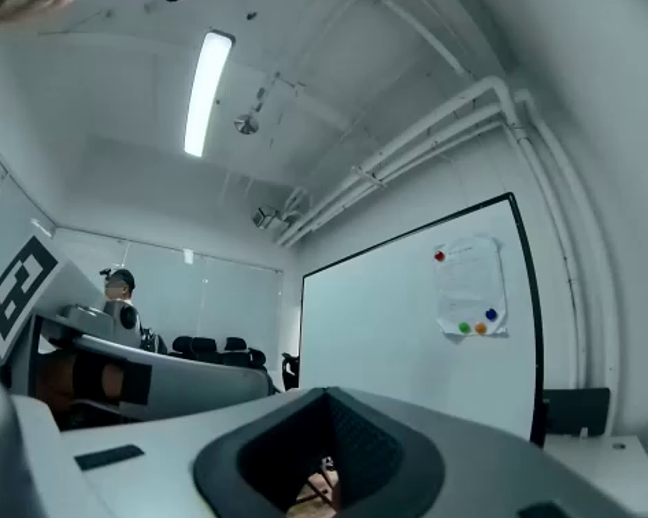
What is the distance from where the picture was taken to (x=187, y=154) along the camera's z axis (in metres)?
2.726

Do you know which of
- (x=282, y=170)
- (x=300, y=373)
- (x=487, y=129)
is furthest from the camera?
(x=282, y=170)

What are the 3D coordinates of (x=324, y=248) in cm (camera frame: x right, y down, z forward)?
(0.1, -15.3, 305.7)

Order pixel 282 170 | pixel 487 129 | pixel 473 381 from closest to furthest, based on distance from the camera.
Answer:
pixel 473 381, pixel 487 129, pixel 282 170

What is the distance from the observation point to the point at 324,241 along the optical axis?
10.181 ft

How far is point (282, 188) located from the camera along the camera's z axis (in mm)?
3692

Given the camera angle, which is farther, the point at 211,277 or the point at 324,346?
the point at 211,277

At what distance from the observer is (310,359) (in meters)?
1.085

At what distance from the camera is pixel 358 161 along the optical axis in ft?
8.775

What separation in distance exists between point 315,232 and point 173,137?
8.328 ft

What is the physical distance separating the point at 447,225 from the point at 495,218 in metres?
0.160

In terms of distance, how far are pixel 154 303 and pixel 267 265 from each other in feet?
5.733

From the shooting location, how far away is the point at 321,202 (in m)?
2.434

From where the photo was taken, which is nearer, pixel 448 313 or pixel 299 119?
pixel 448 313

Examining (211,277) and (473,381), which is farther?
(211,277)

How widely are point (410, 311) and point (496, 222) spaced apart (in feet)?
1.313

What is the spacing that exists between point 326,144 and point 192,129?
1579 millimetres

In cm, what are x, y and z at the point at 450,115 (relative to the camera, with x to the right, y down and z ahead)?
(104.8, -124.9, 146.6)

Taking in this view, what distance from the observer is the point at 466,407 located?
42.1 cm

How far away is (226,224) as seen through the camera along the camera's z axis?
3063 mm

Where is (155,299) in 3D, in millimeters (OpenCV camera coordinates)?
(-2183, 453, 2211)

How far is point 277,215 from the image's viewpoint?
3.227m

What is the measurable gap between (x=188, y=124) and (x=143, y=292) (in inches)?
80.94
